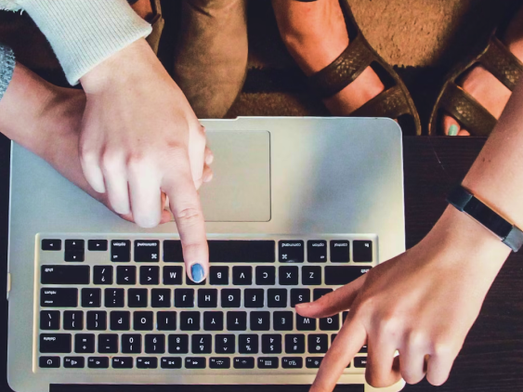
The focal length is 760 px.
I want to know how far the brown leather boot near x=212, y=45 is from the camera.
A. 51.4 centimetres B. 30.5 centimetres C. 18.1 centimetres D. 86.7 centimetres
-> D.
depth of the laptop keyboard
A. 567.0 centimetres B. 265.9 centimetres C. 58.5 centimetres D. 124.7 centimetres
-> C.
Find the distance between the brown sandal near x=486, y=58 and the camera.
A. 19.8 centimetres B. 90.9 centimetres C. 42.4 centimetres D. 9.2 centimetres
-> B.
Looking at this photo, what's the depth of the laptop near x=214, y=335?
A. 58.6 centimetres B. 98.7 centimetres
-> A.
